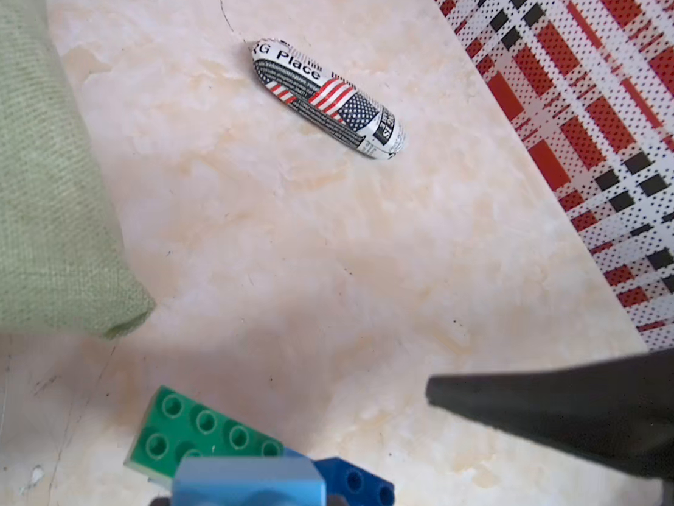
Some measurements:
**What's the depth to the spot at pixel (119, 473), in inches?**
7.8 in.

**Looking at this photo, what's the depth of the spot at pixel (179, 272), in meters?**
0.267 m.

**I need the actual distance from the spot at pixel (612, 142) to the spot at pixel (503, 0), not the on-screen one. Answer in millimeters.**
229 mm.

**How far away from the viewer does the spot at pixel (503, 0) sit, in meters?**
0.650 m.

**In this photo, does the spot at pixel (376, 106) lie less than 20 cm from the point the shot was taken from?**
No.

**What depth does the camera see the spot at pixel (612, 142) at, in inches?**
23.7 in.

